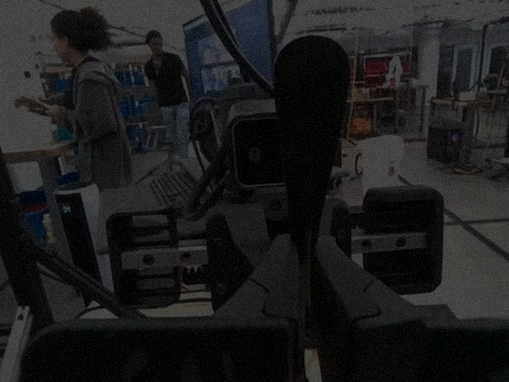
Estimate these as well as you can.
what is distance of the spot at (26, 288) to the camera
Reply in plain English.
The spot at (26, 288) is at a depth of 0.59 m.

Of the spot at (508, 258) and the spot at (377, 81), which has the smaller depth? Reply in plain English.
Checking the spot at (508, 258) against the spot at (377, 81), the one with less depth is the spot at (508, 258).

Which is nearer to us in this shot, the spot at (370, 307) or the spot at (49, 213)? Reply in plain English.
Of the spot at (370, 307) and the spot at (49, 213), nearest the camera position is the spot at (370, 307).

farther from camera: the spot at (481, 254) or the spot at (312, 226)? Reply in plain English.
Comparing the spot at (481, 254) with the spot at (312, 226), the object at greater depth is the spot at (481, 254).

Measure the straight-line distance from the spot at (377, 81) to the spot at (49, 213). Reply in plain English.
The distance separating the spot at (377, 81) and the spot at (49, 213) is roughly 4.84 m.

